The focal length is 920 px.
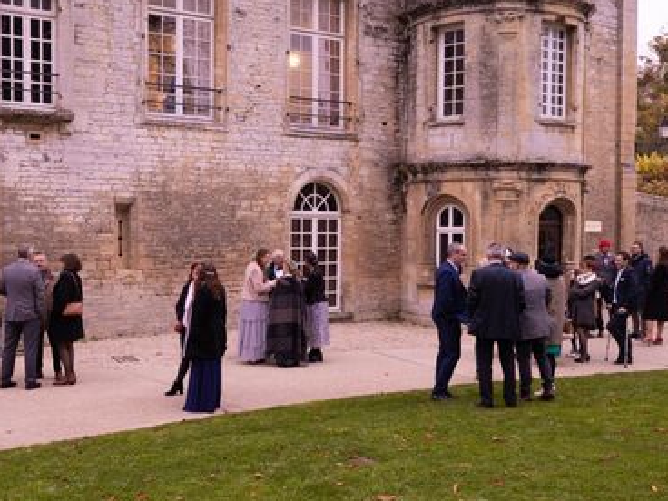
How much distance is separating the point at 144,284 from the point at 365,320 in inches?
211

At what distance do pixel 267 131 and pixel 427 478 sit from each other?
1186cm

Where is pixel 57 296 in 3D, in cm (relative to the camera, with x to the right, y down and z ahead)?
(-343, 57, 1120)

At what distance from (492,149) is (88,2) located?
27.4 feet

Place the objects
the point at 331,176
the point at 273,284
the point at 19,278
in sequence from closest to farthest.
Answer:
the point at 19,278 < the point at 273,284 < the point at 331,176

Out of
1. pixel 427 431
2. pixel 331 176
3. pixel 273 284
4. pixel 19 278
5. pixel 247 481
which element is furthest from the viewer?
pixel 331 176

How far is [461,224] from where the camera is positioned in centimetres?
1930

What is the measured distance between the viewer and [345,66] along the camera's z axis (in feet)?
64.1

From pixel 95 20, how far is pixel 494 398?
31.7ft

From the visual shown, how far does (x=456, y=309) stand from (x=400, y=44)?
1104 centimetres

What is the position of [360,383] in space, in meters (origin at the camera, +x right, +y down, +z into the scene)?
(0.33, 1.71, 11.78)

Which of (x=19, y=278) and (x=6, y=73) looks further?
(x=6, y=73)

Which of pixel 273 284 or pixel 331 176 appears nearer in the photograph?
pixel 273 284

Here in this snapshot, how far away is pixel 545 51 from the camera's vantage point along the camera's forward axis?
19323mm

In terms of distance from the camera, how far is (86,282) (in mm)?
15666

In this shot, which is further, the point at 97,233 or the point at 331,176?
the point at 331,176

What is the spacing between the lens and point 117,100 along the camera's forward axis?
15992 mm

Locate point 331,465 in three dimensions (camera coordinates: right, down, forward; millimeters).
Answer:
(-26, 1742, 7450)

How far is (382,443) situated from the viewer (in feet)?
26.9

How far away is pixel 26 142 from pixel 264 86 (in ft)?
16.4

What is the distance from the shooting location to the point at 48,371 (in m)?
12.7

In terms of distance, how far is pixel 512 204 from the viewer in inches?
731

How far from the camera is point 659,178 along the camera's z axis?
38109mm
